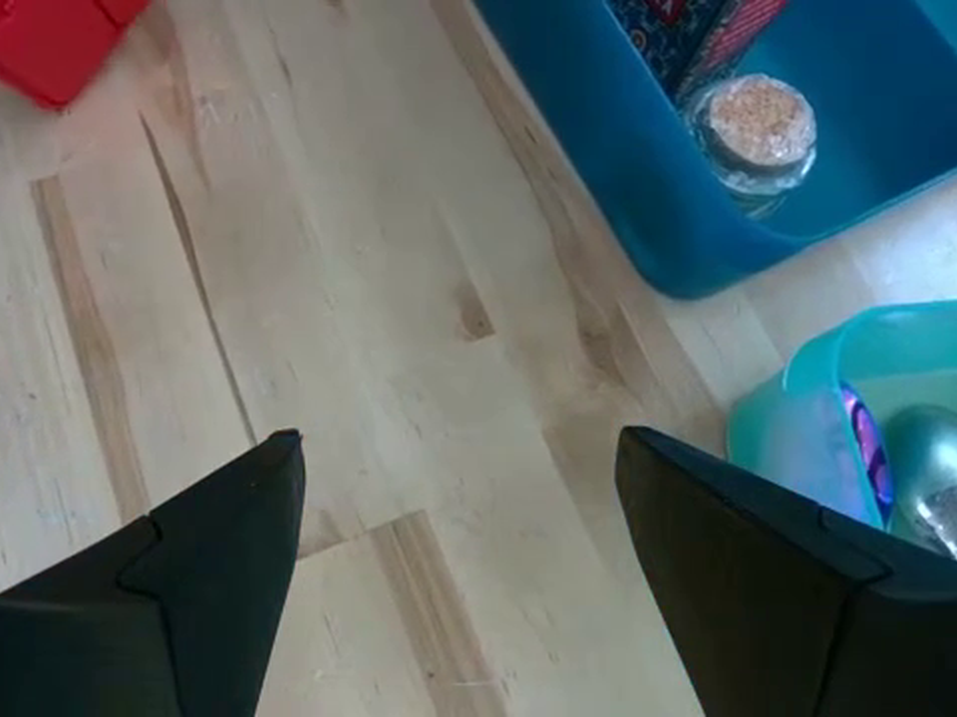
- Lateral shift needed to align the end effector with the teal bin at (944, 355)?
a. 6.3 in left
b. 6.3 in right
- b
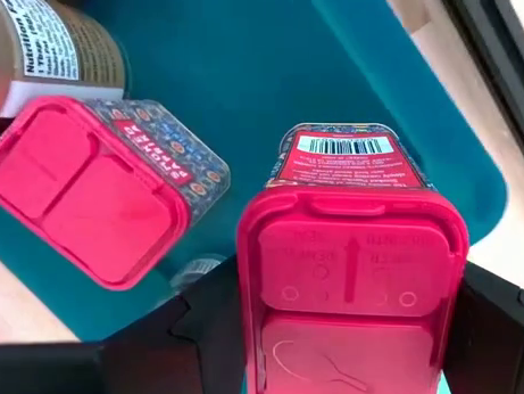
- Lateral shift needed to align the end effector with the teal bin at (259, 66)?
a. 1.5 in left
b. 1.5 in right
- a
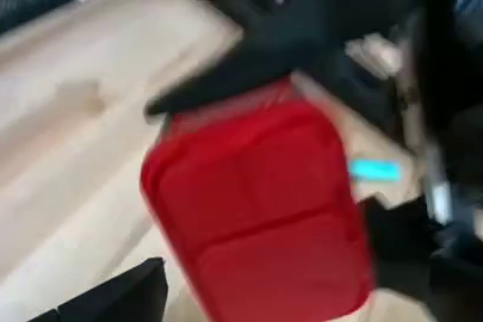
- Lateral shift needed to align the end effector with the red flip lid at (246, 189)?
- 0.6 in left
